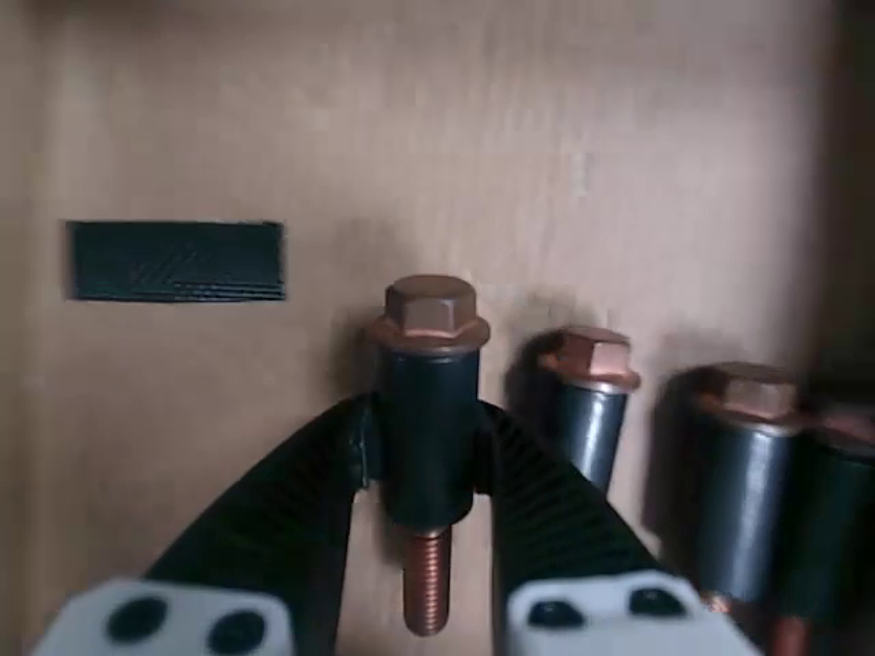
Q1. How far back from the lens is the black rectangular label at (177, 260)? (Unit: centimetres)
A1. Estimated at 13.6 cm.

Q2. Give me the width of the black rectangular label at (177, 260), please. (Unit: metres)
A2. Something like 0.018 m.

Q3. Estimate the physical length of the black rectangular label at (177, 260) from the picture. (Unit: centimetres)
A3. 4.9 cm.

